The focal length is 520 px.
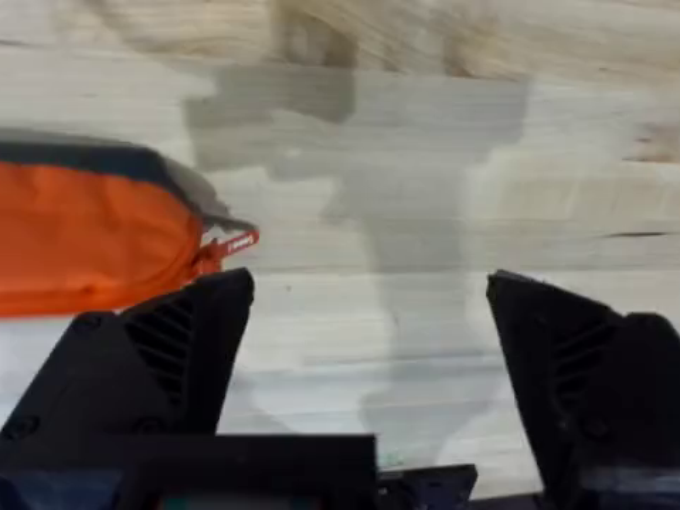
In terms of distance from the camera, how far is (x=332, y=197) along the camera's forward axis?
313 millimetres

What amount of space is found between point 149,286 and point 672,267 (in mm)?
377

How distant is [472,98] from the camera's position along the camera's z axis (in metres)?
0.29

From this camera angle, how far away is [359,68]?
268mm

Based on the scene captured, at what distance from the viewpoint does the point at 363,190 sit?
31.4cm

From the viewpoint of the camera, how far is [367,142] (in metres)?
0.29

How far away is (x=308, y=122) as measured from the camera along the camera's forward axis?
0.28 meters

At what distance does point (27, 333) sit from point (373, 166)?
0.803ft

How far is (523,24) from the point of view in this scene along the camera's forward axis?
0.871 ft

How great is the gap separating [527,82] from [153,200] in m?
0.21

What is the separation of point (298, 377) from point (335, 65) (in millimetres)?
239

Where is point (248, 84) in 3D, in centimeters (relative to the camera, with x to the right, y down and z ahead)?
(-4.6, -8.7, 26.6)

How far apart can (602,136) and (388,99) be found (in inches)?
5.56

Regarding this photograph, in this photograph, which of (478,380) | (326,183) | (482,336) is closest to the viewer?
(326,183)

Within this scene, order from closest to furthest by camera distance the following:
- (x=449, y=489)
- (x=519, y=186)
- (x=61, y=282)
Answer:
(x=61, y=282) → (x=519, y=186) → (x=449, y=489)

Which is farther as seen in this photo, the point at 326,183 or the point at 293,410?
the point at 293,410

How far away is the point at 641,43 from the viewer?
11.03 inches

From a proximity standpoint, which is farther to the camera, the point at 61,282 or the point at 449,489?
the point at 449,489

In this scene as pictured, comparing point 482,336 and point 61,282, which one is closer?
point 61,282

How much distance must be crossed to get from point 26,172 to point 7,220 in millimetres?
28

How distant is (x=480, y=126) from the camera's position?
0.30m

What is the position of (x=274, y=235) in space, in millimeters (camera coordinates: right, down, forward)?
(-41, -12, 324)

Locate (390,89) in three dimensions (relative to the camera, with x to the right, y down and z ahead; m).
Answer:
(0.027, -0.089, 0.277)
